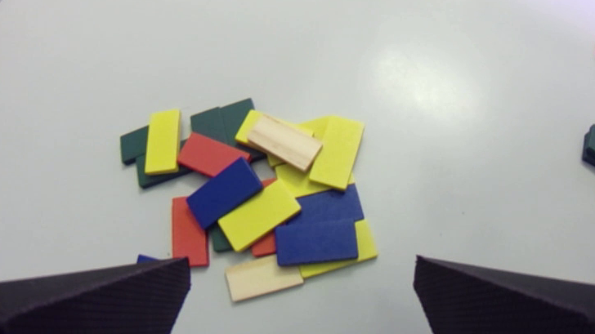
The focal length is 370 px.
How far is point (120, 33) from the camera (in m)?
0.281
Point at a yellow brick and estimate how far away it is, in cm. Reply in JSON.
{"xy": [164, 121], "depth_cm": 22.6}
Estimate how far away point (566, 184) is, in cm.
19.4
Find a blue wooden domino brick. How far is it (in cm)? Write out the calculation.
Location: (230, 188)
Edges: (193, 214), (253, 171)
Apparent size = √((253 - 193)² + (214 - 171)²) = 74 px
Actual size ≈ 4.2 cm
Depth = focal length · actual size / apparent size = 370 · 4.2 / 74 = 21.0 cm
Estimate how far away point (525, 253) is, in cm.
18.3
